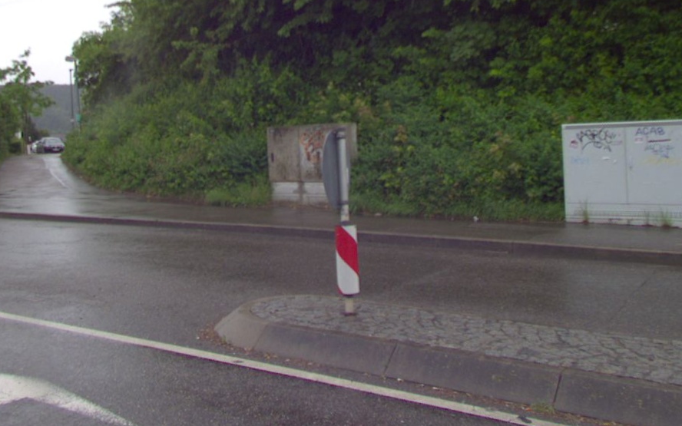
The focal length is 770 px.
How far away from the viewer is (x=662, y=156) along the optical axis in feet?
39.8

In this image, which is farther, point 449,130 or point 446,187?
point 449,130

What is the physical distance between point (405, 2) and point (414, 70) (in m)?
1.60

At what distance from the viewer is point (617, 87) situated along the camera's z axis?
15.3 m

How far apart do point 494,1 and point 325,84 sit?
13.9 feet

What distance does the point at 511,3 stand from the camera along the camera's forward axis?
15.7m

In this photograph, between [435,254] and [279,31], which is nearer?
[435,254]

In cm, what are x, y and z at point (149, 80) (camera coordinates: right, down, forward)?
(-720, -482, 2796)

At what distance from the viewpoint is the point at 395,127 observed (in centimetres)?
1469

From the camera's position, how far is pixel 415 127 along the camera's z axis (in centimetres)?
1456

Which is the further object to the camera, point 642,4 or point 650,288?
point 642,4

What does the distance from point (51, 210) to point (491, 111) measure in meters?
8.90

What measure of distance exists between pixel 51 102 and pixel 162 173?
107ft

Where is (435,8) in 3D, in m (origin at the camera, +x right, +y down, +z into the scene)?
(1.97, -4.25, 16.44)

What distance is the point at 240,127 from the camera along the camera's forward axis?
17.3m

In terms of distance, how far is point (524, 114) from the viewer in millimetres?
14819

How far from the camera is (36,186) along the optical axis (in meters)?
21.3

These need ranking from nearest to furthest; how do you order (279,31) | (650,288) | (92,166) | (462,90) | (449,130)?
(650,288), (449,130), (462,90), (279,31), (92,166)

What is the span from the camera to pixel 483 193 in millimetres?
13582

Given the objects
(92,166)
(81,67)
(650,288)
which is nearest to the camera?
(650,288)

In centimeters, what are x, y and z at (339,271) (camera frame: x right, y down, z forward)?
(-7, 106, 1502)

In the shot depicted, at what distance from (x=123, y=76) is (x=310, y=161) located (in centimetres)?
1730

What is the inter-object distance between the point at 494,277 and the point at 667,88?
5.06 meters
